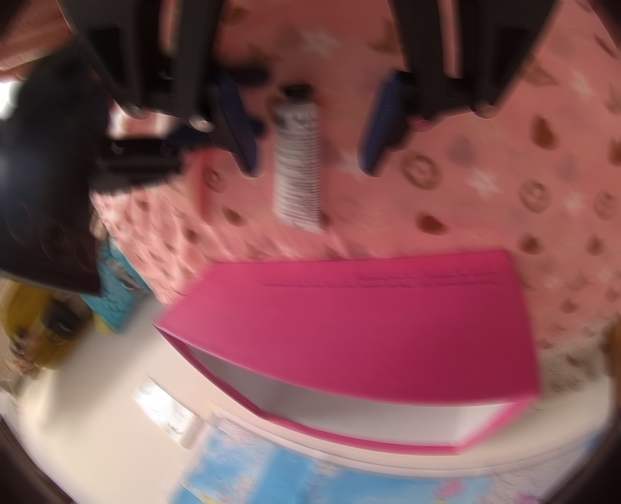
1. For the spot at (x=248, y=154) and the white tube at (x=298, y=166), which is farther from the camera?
white tube at (x=298, y=166)
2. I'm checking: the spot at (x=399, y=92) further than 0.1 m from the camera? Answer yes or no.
No
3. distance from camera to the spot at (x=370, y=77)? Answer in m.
0.103
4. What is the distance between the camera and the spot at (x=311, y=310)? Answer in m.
0.147
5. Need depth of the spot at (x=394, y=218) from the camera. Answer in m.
0.148
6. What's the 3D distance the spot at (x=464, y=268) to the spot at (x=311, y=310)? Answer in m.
0.102
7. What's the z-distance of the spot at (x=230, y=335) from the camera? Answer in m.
0.147
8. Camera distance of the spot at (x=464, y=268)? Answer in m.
0.128
